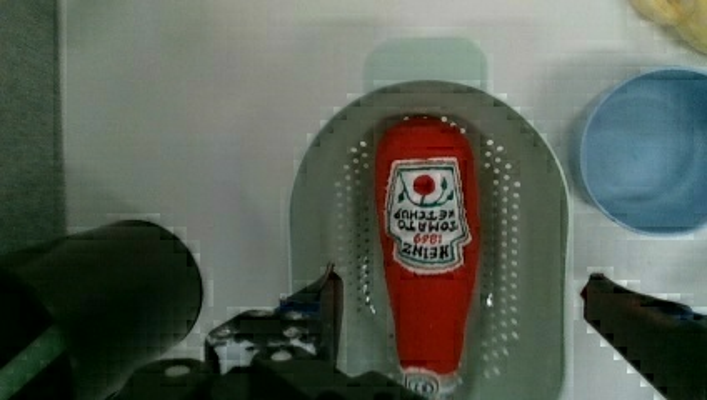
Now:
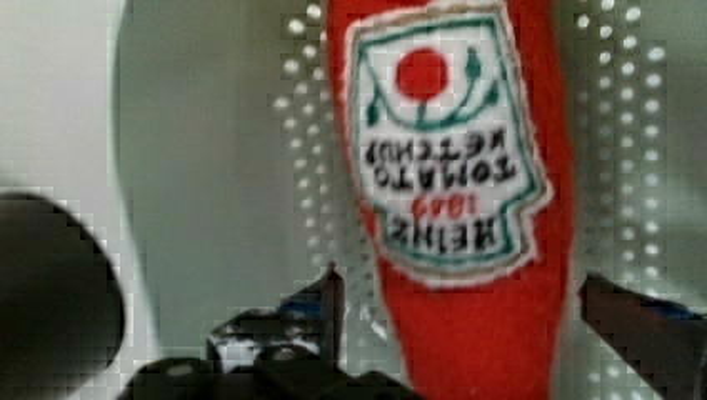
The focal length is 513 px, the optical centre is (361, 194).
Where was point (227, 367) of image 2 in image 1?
on the gripper
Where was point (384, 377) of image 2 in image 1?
on the gripper
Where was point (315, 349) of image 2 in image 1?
on the gripper
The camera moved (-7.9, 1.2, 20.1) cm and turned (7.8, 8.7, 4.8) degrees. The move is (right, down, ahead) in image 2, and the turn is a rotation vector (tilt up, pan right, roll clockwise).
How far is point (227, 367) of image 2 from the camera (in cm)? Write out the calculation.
Match in image 1: it moves with the camera, so can't triangulate
Depth ~ 10.9 cm
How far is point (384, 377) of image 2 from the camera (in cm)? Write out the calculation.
Match in image 1: it moves with the camera, so can't triangulate
Depth ~ 8.6 cm
